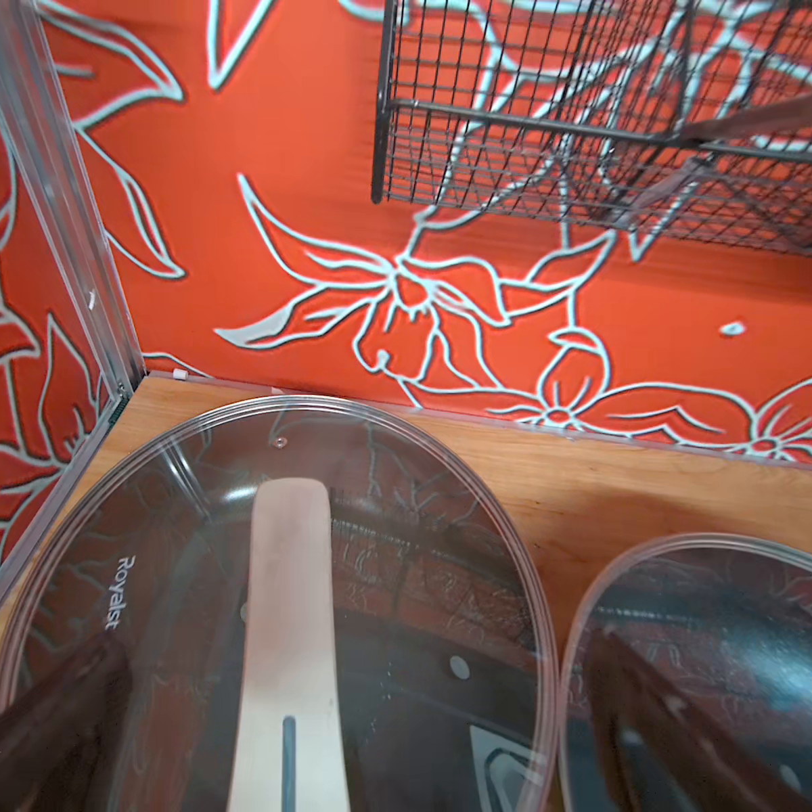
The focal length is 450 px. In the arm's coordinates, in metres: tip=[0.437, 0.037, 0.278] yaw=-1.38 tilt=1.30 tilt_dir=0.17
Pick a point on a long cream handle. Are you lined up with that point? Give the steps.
Long cream handle: at (287, 773)
Where the gripper would land if lowered vertically: (333, 774)
Error right in the image ≈ -0.017 m
Error up in the image ≈ 0.000 m
Image right, in the arm's axes = (cos(yaw), sin(yaw)) = (cos(-1.38), sin(-1.38)) = (0.190, -0.982)
Image up, in the arm's axes = (-sin(yaw), cos(yaw)) = (0.982, 0.190)
Move = error right × image right + error up × image up = -0.017 × (0.190, -0.982) + 0.000 × (0.982, 0.190) = (-0.003, 0.017) m
New position = tip + move = (0.437, 0.037) + (-0.003, 0.017) = (0.434, 0.054) m
Length of the move = √((-0.003)² + 0.017²) = 0.017 m
Lined up (within 0.02 m)? 0.017 < 0.02, so yes
